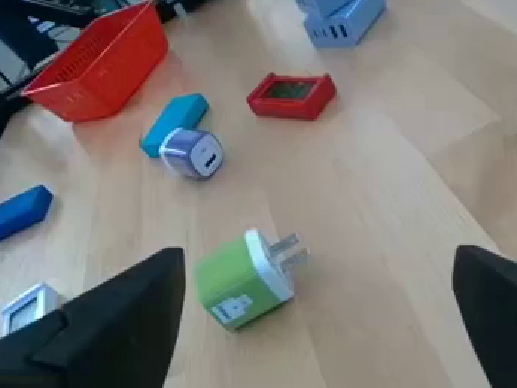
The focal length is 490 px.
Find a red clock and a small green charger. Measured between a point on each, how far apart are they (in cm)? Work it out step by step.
Red clock: at (292, 97), depth ≈ 35.6 cm
Small green charger: at (243, 272), depth ≈ 22.9 cm
Offset in the image plane ≈ 10.9 cm
Depth offset = 35.6 - 22.9 = 12.7 cm
Straight-line distance = √(offset in the image plane² + depth offset²) = √(10.9² + 12.7²) = 16.7 cm
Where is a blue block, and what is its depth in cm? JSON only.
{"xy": [18, 212], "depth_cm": 42.4}
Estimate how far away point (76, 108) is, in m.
0.53
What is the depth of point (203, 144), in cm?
34.3
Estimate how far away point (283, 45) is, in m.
0.45
